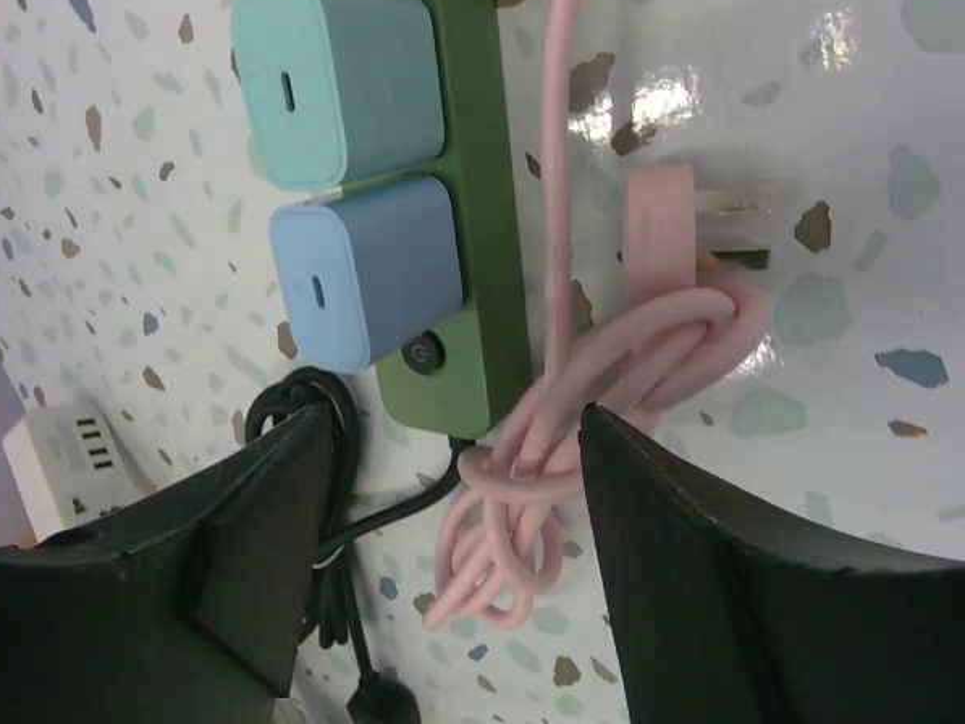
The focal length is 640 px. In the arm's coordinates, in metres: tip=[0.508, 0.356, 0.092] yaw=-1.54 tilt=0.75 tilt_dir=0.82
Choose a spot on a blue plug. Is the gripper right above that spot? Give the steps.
Blue plug: at (369, 272)
Where the gripper would land: (577, 335)
Gap right in the image ≈ -0.023 m
Gap up in the image ≈ 0.033 m
Image right, in the arm's axes = (cos(yaw), sin(yaw)) = (cos(-1.54), sin(-1.54)) = (0.031, -1.000)
Image up, in the arm's axes = (-sin(yaw), cos(yaw)) = (1.000, 0.031)
Move = gap right × image right + gap up × image up = -0.023 × (0.031, -1.000) + 0.033 × (1.000, 0.031) = (0.032, 0.024) m
Target = tip + move = (0.508, 0.356) + (0.032, 0.024) = (0.540, 0.380) m
Length of the move = √(0.032² + 0.024²) = 0.040 m
Lined up (within 0.02 m)? 0.040 ≥ 0.02, so no
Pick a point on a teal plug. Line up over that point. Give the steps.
Teal plug: at (343, 84)
Where the gripper would land: (577, 335)
Gap right in the image ≈ -0.025 m
Gap up in the image ≈ 0.074 m
Image right, in the arm's axes = (cos(yaw), sin(yaw)) = (cos(-1.54), sin(-1.54)) = (0.031, -1.000)
Image up, in the arm's axes = (-sin(yaw), cos(yaw)) = (1.000, 0.031)
Move = gap right × image right + gap up × image up = -0.025 × (0.031, -1.000) + 0.074 × (1.000, 0.031) = (0.073, 0.027) m
Target = tip + move = (0.508, 0.356) + (0.073, 0.027) = (0.581, 0.383) m
Length of the move = √(0.073² + 0.027²) = 0.078 m
Lined up before the move (within 0.02 m)? 0.078 ≥ 0.02, so no
